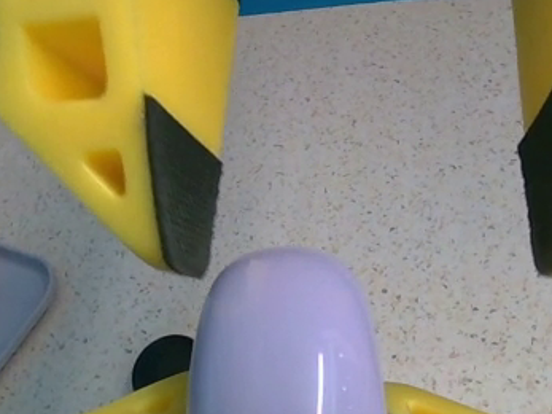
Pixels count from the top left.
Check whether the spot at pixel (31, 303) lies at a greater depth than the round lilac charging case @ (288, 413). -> yes
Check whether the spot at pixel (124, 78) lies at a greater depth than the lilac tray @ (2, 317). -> no
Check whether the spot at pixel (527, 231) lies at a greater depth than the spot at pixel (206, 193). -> yes
